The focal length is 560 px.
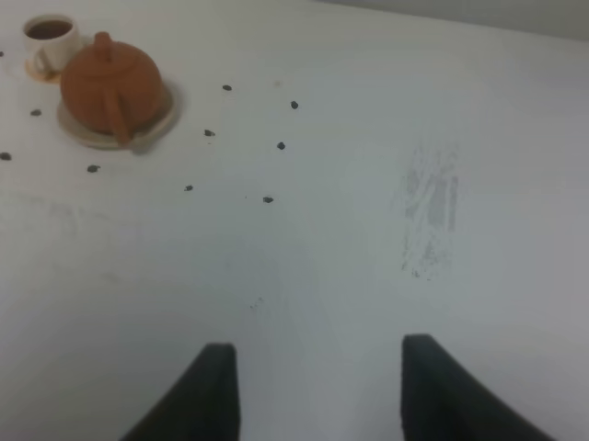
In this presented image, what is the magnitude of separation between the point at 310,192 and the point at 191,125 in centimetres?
13.8

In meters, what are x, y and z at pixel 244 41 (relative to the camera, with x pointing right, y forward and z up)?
(-0.058, 0.628, 0.202)

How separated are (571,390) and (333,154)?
0.273 meters

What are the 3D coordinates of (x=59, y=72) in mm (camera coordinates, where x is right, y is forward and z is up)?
(-240, 573, 152)

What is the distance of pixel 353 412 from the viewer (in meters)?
0.374

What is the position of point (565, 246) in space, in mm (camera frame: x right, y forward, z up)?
(223, 469, -20)

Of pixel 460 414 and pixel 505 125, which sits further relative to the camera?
pixel 505 125

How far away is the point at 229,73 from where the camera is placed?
589 millimetres

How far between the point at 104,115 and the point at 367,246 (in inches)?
9.91

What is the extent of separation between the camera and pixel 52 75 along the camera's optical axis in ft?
1.871

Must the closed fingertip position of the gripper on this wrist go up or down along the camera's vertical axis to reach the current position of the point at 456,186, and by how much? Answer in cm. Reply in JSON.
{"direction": "up", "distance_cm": 6.2}

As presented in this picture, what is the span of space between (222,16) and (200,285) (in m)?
0.368

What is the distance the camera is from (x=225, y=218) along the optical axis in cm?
47.0

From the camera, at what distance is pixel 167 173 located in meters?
0.497

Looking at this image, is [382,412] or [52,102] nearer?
[382,412]

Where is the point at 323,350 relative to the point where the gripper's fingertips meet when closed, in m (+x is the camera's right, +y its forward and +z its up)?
(0.017, 0.280, -0.062)

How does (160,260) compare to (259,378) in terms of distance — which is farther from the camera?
(160,260)

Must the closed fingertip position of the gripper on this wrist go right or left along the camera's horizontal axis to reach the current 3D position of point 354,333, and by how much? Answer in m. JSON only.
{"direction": "right", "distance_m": 0.040}

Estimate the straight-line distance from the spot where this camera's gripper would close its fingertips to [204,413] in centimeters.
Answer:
3.6

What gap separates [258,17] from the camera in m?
0.659

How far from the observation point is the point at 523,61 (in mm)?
630

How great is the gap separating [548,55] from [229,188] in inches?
15.99

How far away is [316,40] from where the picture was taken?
0.636 m

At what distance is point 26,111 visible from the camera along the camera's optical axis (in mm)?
535

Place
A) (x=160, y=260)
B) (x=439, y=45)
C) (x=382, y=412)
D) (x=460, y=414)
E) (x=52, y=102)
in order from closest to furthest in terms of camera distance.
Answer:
(x=460, y=414) < (x=382, y=412) < (x=160, y=260) < (x=52, y=102) < (x=439, y=45)

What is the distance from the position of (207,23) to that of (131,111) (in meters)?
0.204

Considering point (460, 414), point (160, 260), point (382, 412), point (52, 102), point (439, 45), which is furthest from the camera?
point (439, 45)
